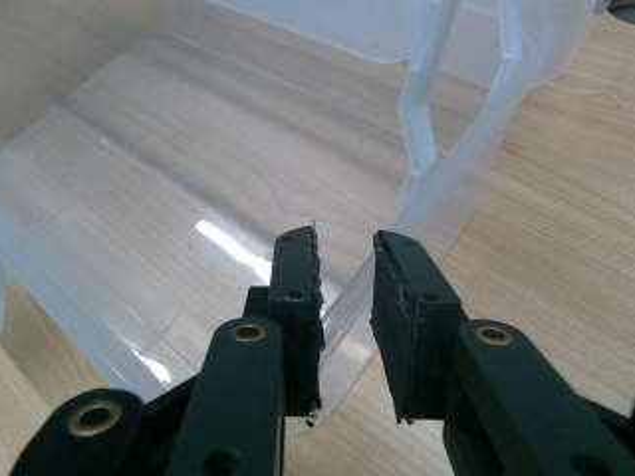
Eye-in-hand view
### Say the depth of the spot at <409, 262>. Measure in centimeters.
8.8 cm

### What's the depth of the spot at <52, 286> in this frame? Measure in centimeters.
13.0 cm

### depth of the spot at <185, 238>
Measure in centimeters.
24.8 cm

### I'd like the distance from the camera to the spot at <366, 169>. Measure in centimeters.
25.4 cm

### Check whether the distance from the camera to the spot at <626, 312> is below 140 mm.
no

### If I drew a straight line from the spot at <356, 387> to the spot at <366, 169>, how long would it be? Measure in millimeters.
123 mm

